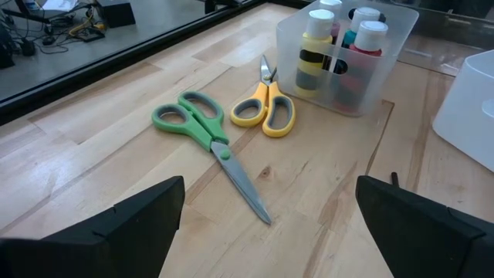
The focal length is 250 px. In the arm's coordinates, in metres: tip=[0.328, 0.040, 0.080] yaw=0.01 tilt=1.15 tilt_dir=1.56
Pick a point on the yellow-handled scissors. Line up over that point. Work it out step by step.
Yellow-handled scissors: pixel (268, 89)
Going straight down, the gripper lands at: (257, 270)
Offset right in the image: about 0.017 m
Offset up in the image: about 0.224 m
Image right, in the arm's axes = (cos(yaw), sin(yaw)) = (cos(0.01), sin(0.01)) = (1.000, 0.010)
Image up, in the arm's axes = (-sin(yaw), cos(yaw)) = (-0.010, 1.000)
Move = offset right * image right + offset up * image up = 0.017 * (1.000, 0.010) + 0.224 * (-0.010, 1.000) = (0.015, 0.224) m
New position = tip + move = (0.328, 0.040) + (0.015, 0.224) = (0.343, 0.264) m
Distance to move = sqrt(0.015^2 + 0.224^2) = 0.225 m
Already lined up (within 0.02 m)? 0.225 >= 0.02, so no
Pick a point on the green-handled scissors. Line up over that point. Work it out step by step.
Green-handled scissors: pixel (199, 127)
Going straight down, the gripper lands at: (257, 270)
Offset right in the image: about -0.063 m
Offset up in the image: about 0.144 m
Image right, in the arm's axes = (cos(yaw), sin(yaw)) = (cos(0.01), sin(0.01)) = (1.000, 0.010)
Image up, in the arm's axes = (-sin(yaw), cos(yaw)) = (-0.010, 1.000)
Move = offset right * image right + offset up * image up = -0.063 * (1.000, 0.010) + 0.144 * (-0.010, 1.000) = (-0.064, 0.143) m
New position = tip + move = (0.328, 0.040) + (-0.064, 0.143) = (0.264, 0.183) m
Distance to move = sqrt((-0.064)^2 + 0.143^2) = 0.157 m
Already lined up (within 0.02 m)? 0.157 >= 0.02, so no
